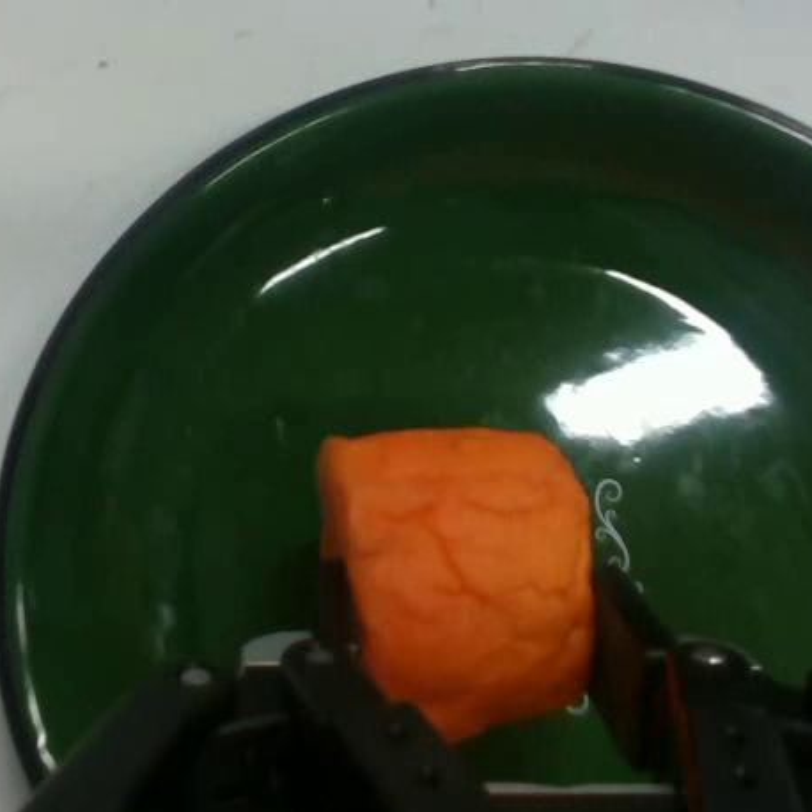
Input: Find the true width of the orange block located at x=460, y=571. In mm, please. No need to be exact. Number only.
Output: 41
Input: Tell me: the green plate located at x=185, y=444 or the orange block located at x=460, y=571, which is nearer the camera?
Output: orange block
